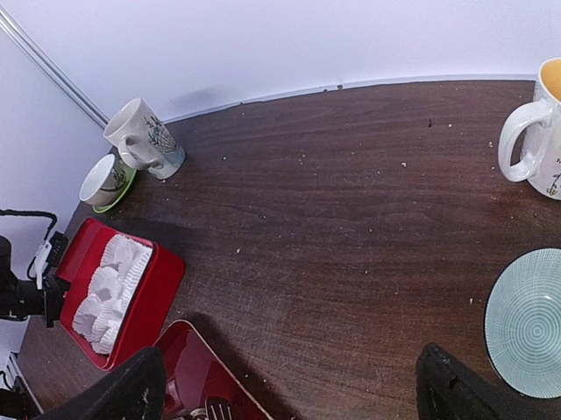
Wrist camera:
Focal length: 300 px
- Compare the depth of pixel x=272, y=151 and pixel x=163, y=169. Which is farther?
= pixel x=163, y=169
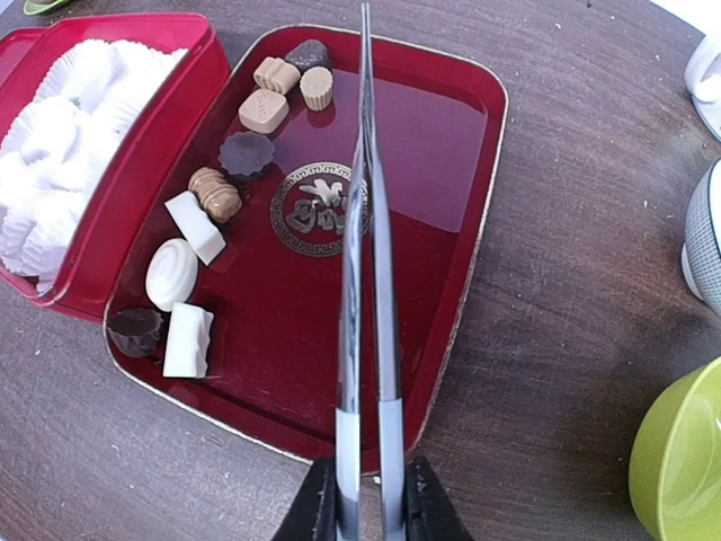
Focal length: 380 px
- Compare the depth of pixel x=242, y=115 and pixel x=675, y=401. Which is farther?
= pixel x=242, y=115
